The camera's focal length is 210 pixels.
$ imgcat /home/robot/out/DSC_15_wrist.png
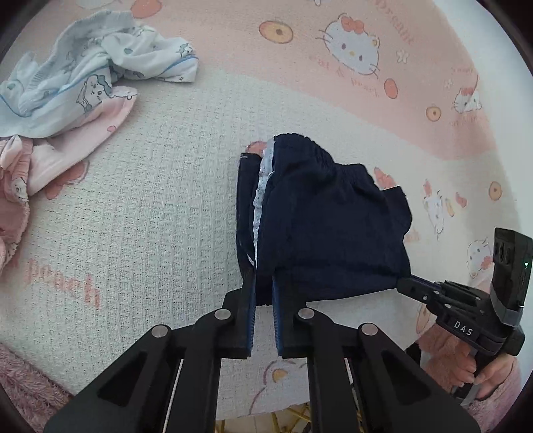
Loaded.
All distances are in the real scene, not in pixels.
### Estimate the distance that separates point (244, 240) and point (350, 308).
~0.133m

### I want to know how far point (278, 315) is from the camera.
0.080m from the camera.

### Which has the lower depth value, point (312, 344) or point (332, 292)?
Going with point (312, 344).

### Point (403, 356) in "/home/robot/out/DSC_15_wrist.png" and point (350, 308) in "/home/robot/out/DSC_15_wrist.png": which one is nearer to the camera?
Looks like point (403, 356) in "/home/robot/out/DSC_15_wrist.png".

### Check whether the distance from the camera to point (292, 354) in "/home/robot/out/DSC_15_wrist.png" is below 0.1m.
Yes

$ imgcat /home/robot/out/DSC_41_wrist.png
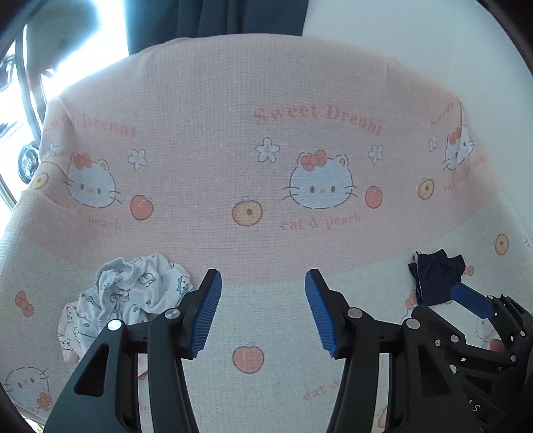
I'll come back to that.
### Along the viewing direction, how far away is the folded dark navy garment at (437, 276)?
About 0.403m.

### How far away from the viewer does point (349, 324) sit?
The depth is 0.072m.

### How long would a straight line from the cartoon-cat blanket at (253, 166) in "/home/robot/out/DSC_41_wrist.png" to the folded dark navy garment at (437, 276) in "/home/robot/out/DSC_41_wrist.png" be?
Best guess: 0.582m.

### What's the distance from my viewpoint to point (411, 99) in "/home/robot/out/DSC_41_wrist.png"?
About 0.421m.

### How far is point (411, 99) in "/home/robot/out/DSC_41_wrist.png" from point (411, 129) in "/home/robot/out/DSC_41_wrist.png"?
Roughly 0.098m in a straight line.

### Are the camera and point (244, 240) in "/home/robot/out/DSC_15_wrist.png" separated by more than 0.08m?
Yes

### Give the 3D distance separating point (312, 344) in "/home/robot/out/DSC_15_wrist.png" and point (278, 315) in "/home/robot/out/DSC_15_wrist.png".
About 0.022m, straight-line.

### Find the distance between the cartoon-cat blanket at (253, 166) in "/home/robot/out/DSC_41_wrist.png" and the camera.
I'd estimate 0.480m.

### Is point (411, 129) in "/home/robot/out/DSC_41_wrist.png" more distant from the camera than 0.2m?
Yes

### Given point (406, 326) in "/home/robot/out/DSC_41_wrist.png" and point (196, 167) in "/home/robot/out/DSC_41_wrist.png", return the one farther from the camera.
Point (196, 167) in "/home/robot/out/DSC_41_wrist.png" is the farther one.

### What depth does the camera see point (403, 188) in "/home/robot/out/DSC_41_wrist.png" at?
0.559m from the camera.

